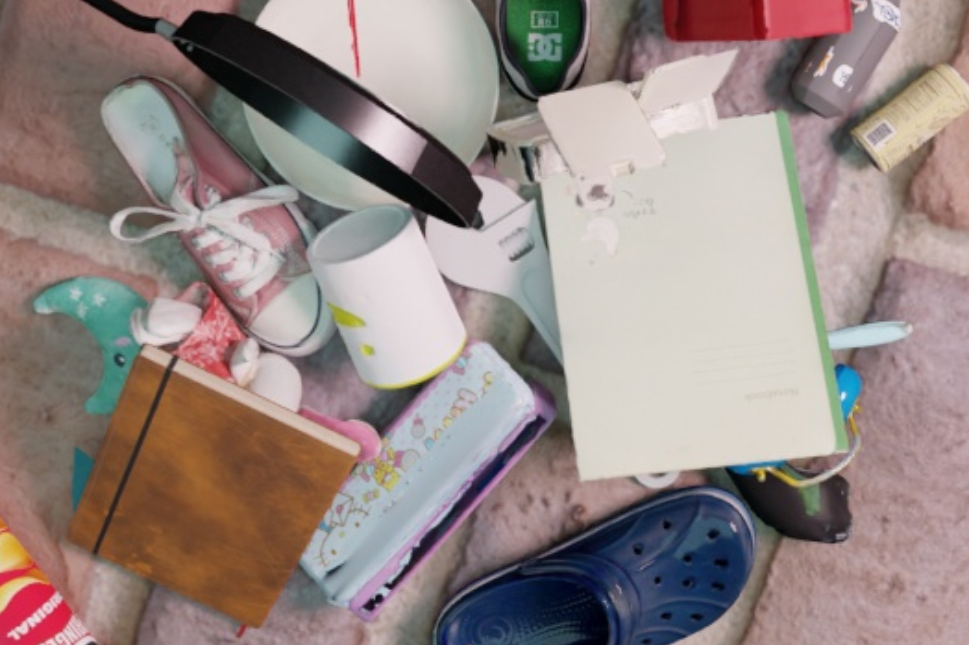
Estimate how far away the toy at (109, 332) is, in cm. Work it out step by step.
Edge pixels: (92, 276), (93, 415)
Real span across the line of sight ≈ 10.3 cm
Span in the image = √((93 - 92)² + (415 - 276)²) = 139 px
Focal length ≈ 1700 px
Depth = focal length × real span / span in the image = 1700 × 10.3 / 139 = 126.0 cm
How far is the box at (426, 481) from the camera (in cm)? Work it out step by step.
Edge pixels: (522, 374), (322, 592)
Real span across the line of sight ≈ 21.3 cm
Span in the image = √((522 - 322)² + (592 - 374)²) = 296 px
Depth = focal length × real span / span in the image = 1700 × 21.3 / 296 = 122.3 cm
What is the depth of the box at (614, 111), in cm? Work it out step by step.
Edge pixels: (490, 135), (734, 65)
Real span across the line of sight ≈ 16.6 cm
Span in the image = √((734 - 490)² + (135 - 65)²) = 254 px
Depth = focal length × real span / span in the image = 1700 × 16.6 / 254 = 111.1 cm
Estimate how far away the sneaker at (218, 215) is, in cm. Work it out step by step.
Edge pixels: (103, 123), (334, 329)
Real span across the line of sight ≈ 22.0 cm
Span in the image = √((334 - 103)² + (329 - 123)²) = 310 px
Depth = focal length × real span / span in the image = 1700 × 22.0 / 310 = 120.6 cm
